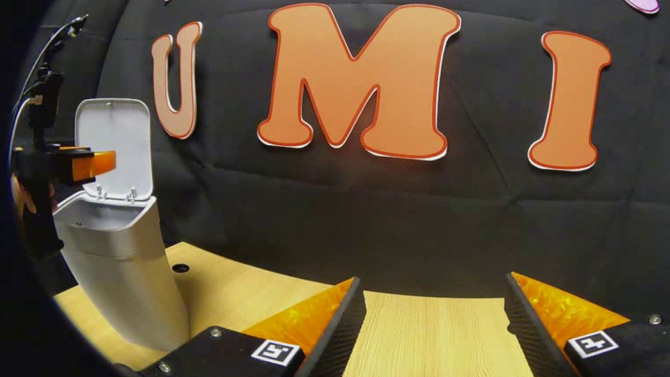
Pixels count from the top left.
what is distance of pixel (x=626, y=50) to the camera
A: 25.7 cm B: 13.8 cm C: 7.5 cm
A: 25.7 cm
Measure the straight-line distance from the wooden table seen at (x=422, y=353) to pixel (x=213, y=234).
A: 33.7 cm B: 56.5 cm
B: 56.5 cm
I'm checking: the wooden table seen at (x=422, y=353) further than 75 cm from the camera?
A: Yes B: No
B: No
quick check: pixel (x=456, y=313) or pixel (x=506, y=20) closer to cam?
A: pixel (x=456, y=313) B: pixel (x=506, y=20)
B: pixel (x=506, y=20)
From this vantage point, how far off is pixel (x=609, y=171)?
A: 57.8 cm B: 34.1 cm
B: 34.1 cm
